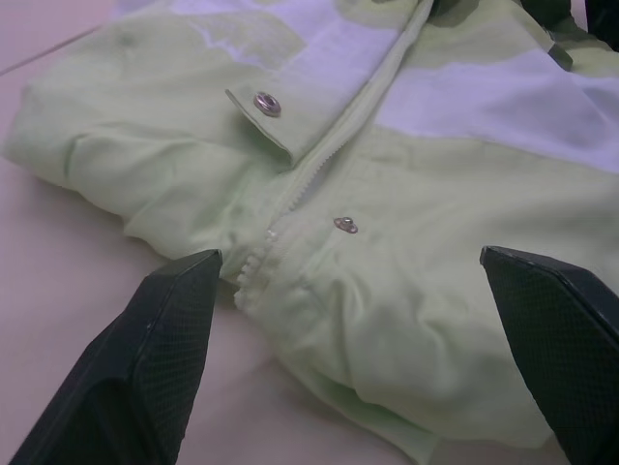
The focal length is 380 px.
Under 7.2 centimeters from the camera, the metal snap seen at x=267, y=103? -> no
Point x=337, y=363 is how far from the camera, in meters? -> 0.117 meters
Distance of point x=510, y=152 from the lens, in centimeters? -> 17.3 centimeters
